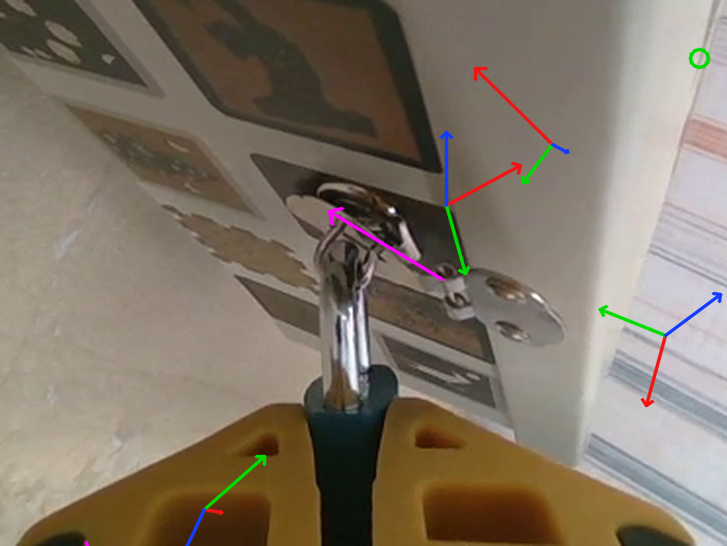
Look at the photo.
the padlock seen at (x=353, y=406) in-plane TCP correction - right by 0.1 cm, up by 1.0 cm
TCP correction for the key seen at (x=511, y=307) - right by 2.1 cm, up by 1.3 cm
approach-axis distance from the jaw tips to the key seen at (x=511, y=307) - 1.0 cm
